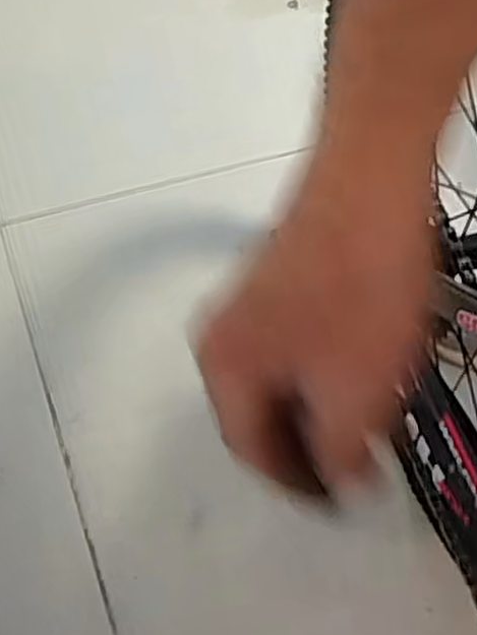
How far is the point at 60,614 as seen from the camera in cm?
59.4

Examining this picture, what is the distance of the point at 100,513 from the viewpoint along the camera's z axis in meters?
0.650

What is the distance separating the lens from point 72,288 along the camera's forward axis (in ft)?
2.488

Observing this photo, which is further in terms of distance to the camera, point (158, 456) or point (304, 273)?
point (158, 456)

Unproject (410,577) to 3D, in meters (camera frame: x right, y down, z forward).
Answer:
(0.147, 0.227, 0.630)

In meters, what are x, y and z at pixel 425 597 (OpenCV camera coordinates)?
(0.159, 0.242, 0.624)

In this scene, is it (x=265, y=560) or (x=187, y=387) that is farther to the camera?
(x=187, y=387)

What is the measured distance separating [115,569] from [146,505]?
64mm

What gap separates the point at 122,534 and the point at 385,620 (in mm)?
238

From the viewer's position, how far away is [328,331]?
238 millimetres

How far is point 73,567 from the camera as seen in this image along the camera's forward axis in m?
0.618

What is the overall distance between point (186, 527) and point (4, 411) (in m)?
0.208

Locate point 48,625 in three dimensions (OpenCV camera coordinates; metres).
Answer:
(-0.159, 0.257, 0.588)

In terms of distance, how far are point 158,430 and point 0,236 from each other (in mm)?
289

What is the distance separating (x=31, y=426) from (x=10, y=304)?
154mm

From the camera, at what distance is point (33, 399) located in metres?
0.701

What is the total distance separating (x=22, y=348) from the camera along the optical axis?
28.97 inches

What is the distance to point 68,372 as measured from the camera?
710 millimetres

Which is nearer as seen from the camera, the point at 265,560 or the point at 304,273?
the point at 304,273

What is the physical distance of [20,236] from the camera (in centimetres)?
79.3

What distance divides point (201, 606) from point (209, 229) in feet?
1.342

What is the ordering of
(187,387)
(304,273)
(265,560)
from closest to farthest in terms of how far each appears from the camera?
1. (304,273)
2. (265,560)
3. (187,387)

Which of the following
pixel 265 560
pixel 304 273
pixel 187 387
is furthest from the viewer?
pixel 187 387
